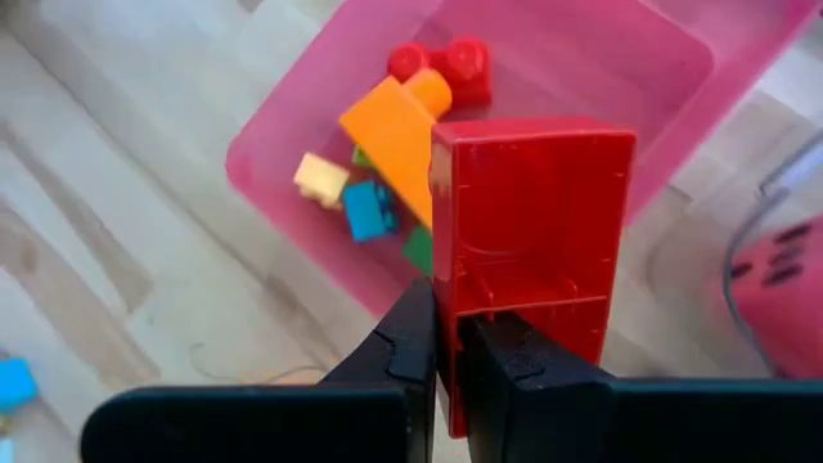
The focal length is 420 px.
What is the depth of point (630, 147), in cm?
7.7
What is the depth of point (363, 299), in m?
0.278
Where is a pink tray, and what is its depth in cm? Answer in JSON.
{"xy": [644, 64], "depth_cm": 25.6}
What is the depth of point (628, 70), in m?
0.258
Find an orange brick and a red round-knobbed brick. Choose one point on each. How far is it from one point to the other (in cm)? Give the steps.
Orange brick: pixel (390, 120), depth: about 22.6 cm
Red round-knobbed brick: pixel (409, 57), depth: about 24.9 cm
Offset in the image plane: about 4.5 cm
Depth offset = 24.9 - 22.6 = 2.3 cm
Straight-line distance = sqrt(offset in the image plane^2 + depth offset^2) = sqrt(4.5^2 + 2.3^2) = 5.1 cm
